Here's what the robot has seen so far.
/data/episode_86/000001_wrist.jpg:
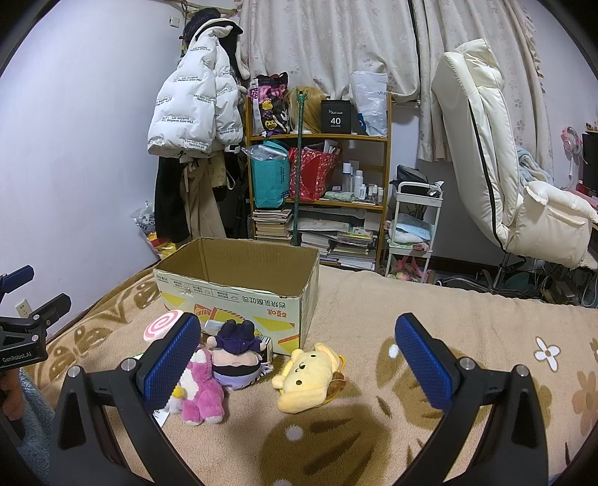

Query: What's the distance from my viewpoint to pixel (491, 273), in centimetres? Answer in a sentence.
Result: That's 112.1cm.
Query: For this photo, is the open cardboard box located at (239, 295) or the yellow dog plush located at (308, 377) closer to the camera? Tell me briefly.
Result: The yellow dog plush, I think.
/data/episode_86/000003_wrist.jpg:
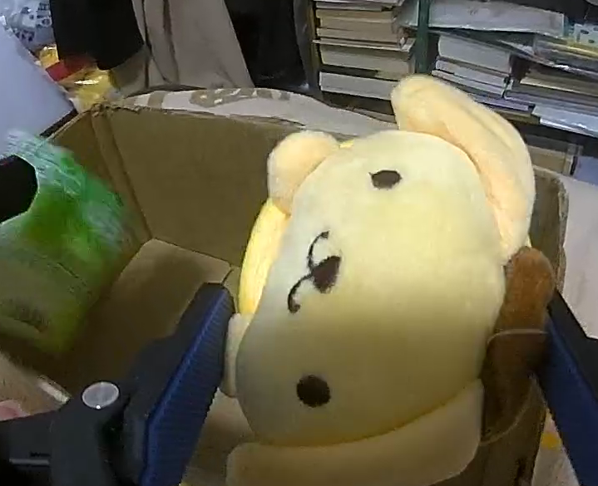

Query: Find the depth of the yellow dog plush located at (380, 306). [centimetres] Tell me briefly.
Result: 9.5cm from the camera.
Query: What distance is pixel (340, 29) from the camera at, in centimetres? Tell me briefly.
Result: 94.4cm from the camera.
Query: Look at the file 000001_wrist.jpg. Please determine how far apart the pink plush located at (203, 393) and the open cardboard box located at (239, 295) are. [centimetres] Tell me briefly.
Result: About 13.2cm apart.
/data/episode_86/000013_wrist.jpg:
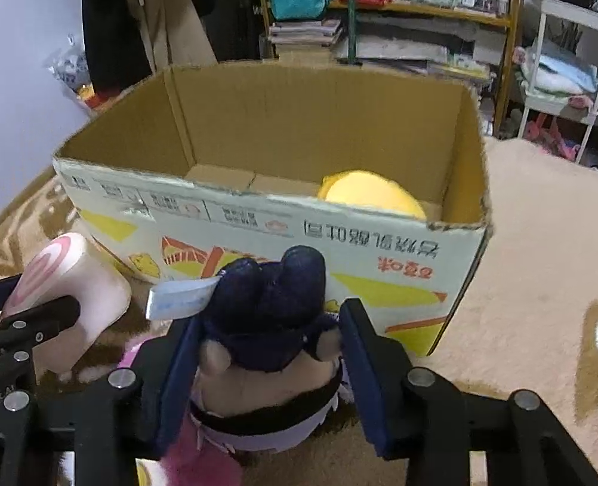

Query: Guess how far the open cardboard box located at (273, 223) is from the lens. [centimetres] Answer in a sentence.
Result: Its depth is about 15.6cm.
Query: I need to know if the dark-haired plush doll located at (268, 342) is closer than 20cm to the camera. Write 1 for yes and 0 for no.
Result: 1
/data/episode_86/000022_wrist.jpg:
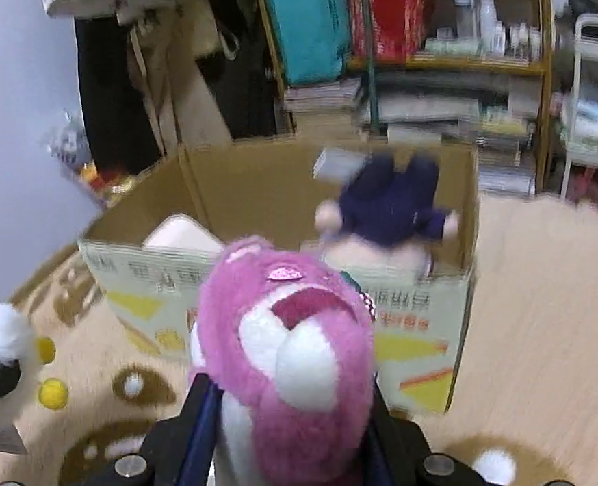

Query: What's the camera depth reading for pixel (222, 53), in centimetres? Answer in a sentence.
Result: I'd estimate 107.6cm.
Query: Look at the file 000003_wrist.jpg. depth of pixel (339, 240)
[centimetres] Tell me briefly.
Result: Approximately 10.4cm.
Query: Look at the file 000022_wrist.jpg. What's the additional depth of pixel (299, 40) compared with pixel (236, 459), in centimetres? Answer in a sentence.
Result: It's 83.1cm farther away.
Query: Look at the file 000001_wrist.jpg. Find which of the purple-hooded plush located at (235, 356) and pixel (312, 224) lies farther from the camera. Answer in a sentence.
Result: Pixel (312, 224) is deeper.
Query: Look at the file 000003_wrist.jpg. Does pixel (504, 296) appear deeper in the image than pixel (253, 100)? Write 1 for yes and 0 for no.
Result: 0
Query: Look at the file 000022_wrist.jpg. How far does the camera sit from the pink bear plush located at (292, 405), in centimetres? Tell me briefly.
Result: Close to 8.3cm.
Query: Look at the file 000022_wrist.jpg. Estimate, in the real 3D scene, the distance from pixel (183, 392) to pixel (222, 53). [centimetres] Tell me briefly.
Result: 102.6cm
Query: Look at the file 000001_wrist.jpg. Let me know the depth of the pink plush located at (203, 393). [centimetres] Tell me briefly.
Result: Around 21.5cm.
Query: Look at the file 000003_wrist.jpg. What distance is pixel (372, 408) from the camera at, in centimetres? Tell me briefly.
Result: 9.3cm.
